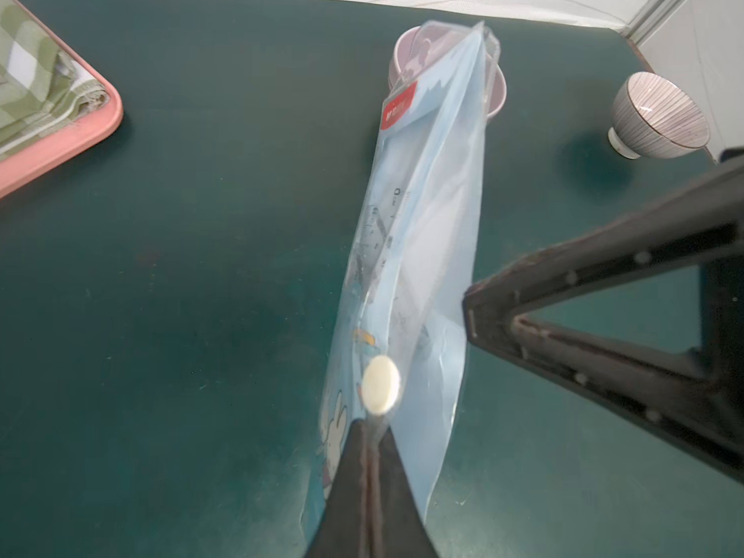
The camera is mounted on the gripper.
If the striped bowl at pixel column 661, row 111 must end up exactly halfway across the photo, which way does it travel, left or right?
left
If this picture were projected onto a translucent screen, which side would the pink tray at pixel column 41, row 156 be on for someone watching from behind it: left or right?
right
